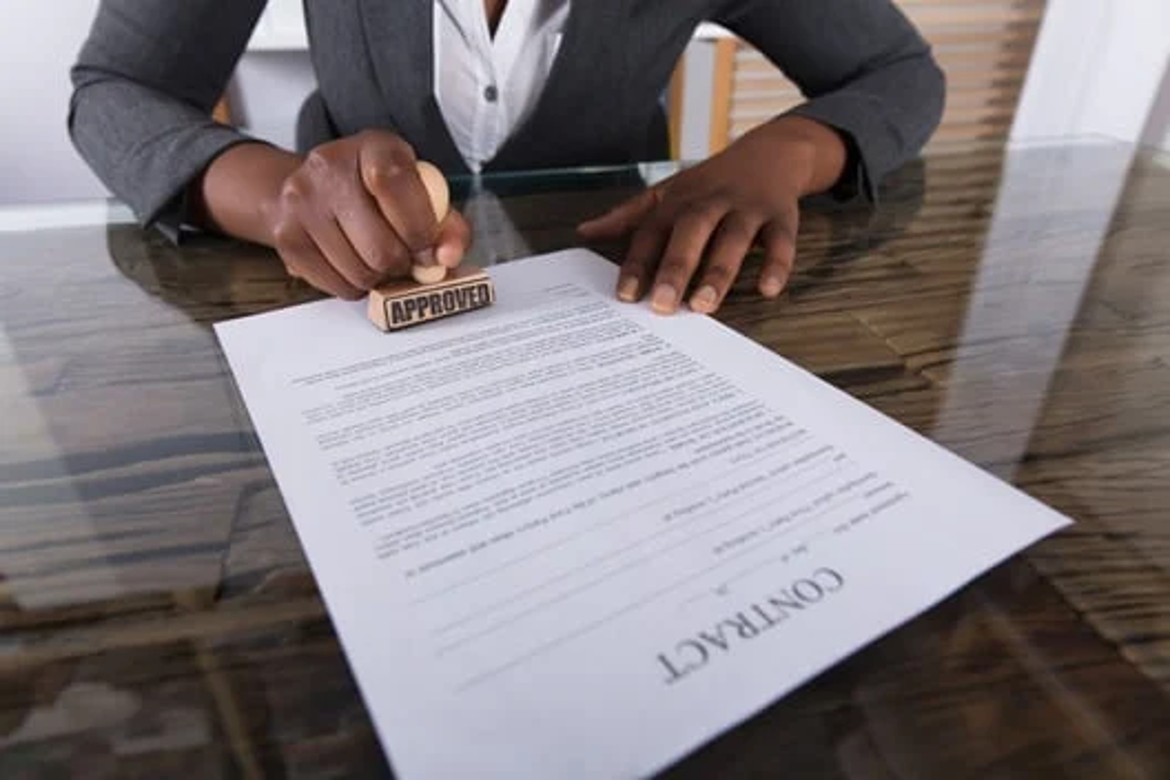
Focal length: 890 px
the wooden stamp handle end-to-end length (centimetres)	5.5
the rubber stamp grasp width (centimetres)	6.0
